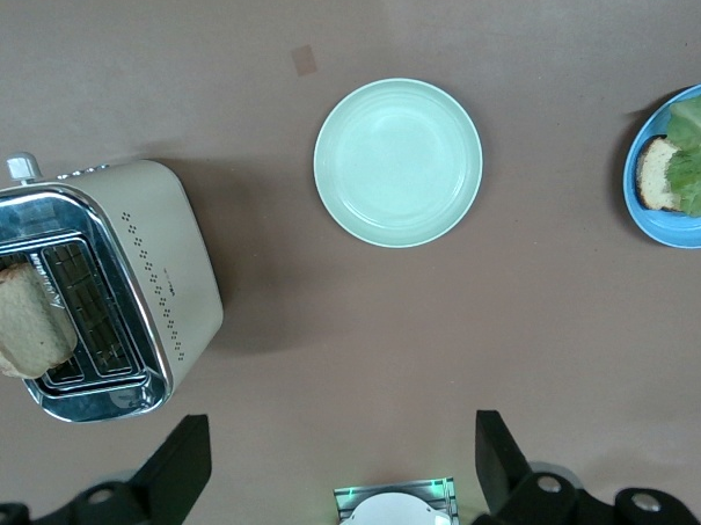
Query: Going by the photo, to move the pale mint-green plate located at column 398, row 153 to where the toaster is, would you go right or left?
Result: left
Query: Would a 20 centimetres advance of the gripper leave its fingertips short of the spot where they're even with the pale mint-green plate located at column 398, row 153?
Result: yes
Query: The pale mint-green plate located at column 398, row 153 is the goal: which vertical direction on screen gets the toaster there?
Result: up
